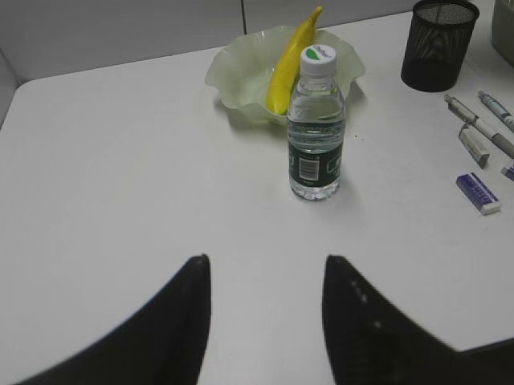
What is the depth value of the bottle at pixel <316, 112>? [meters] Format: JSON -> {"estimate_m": 0.367}
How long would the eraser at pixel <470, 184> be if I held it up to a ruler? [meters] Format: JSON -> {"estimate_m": 0.050}
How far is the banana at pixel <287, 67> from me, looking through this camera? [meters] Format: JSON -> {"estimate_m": 0.562}
